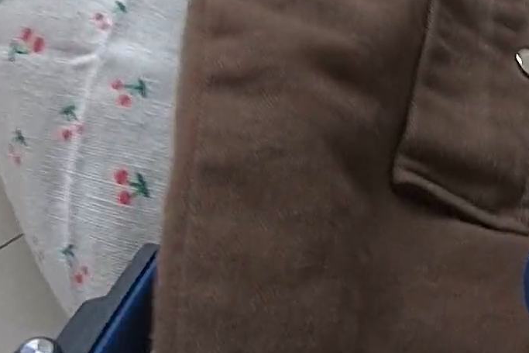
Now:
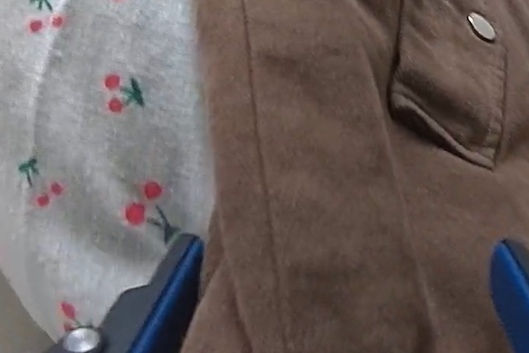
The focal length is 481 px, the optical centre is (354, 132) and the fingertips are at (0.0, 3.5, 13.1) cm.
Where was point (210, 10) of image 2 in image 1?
[182, 117]
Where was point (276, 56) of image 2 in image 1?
[216, 167]
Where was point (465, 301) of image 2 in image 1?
out of view
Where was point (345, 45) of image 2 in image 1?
[295, 143]
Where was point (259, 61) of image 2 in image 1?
[198, 174]
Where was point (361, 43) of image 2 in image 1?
[321, 134]
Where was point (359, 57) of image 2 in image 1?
[314, 151]
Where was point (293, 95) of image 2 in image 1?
[227, 205]
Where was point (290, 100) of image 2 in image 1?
[223, 210]
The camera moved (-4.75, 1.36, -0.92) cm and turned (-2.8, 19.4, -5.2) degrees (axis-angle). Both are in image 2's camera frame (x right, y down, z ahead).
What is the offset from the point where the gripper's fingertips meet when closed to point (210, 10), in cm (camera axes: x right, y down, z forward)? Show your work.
Same point in image 1: (182, 117)
Lens distortion: small
Without the rotation = (182, 117) rotated by (2.8, -19.4, 5.2) degrees = (-34, 60)
Shift in x = -34 - 210 = -244 px
Pixels from centre = -34 - 354 = -388 px
Depth = (focal length · move right - pixels from centre · move ahead) / shift = (481 · (-4.75) - (-388) · (-0.92)) / (-244) = (-2284.75 - 356.96) / (-244) = -2641.71 / (-244) = 10.8 cm
Right of the camera ≈ -3.4 cm
Down from the camera ≈ -2.9 cm
Offset = (right, down, depth) - fingertips = (-3.4, -2.9, 10.8) - (0.0, 3.5, 13.1) = (-3.4, -6.4, -2.3) cm
Would the fingertips close on that exact spot? no
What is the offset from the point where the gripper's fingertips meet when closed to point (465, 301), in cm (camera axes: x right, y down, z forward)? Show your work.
Same point in image 1: out of view, so can't triangulate
Depth ≈ 13.9 cm
Right of the camera ≈ 3.4 cm
Down from the camera ≈ 5.2 cm
Offset = (right, down, depth) - fingertips = (3.4, 5.2, 13.9) - (0.0, 3.5, 13.1) = (3.4, 1.7, 0.8) cm
Would the fingertips close on that exact spot? no
